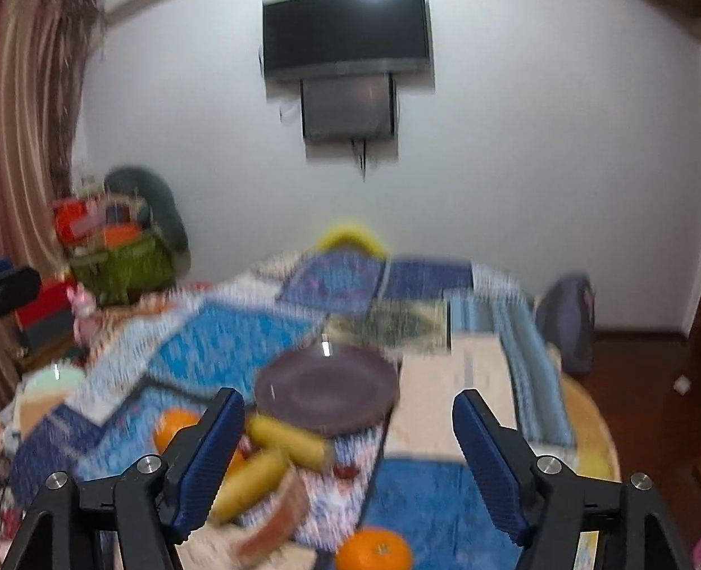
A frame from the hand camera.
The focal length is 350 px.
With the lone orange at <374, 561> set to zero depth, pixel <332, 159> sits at 1.29 meters.
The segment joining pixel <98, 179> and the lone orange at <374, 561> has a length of 2.35 meters.
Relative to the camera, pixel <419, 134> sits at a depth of 1.39 meters.
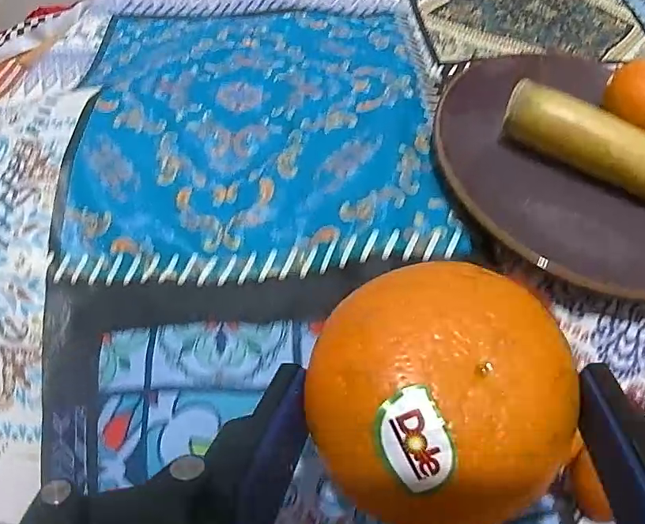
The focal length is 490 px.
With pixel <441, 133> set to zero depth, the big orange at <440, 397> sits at -0.16 meters.
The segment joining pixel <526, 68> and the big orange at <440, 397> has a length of 0.27 meters.
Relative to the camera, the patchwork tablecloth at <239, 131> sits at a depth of 0.27 meters.
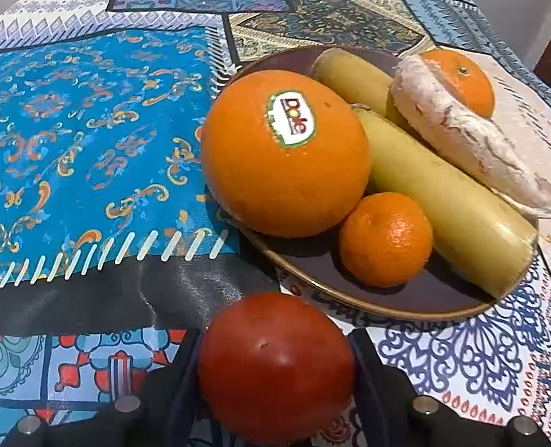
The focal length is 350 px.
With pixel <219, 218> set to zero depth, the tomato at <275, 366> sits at -0.06 meters.
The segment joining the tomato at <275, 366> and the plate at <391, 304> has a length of 0.06 meters.
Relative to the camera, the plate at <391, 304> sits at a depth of 0.13 meters.
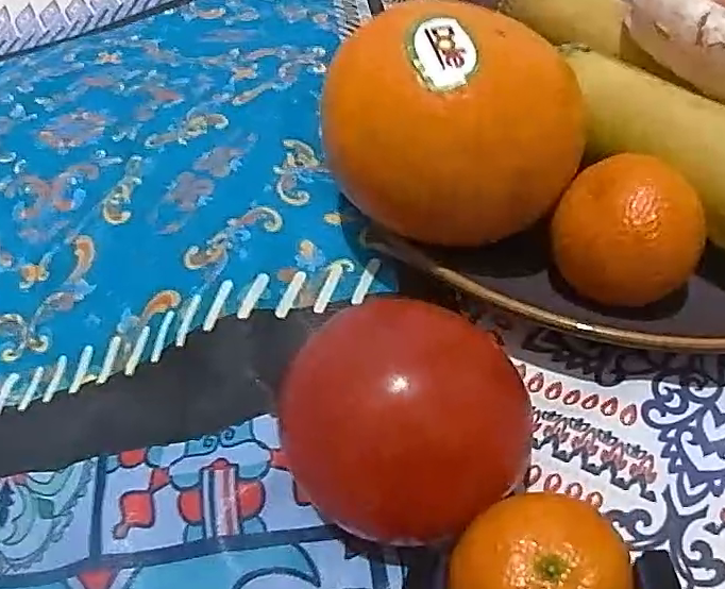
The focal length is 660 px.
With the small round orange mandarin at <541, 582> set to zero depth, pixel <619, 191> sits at 0.04 meters.
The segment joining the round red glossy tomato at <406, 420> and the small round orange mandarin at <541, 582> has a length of 0.03 meters.
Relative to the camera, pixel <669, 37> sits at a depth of 0.15 meters.
